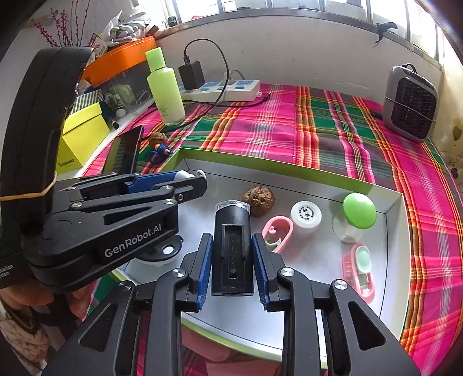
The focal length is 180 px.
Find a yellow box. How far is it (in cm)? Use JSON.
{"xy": [86, 128], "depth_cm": 30.2}
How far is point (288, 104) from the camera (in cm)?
29.5
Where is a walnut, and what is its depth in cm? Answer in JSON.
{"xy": [261, 199], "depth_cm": 14.6}
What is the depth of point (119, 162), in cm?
25.1
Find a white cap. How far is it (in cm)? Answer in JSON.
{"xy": [306, 214], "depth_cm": 13.4}
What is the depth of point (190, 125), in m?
0.293
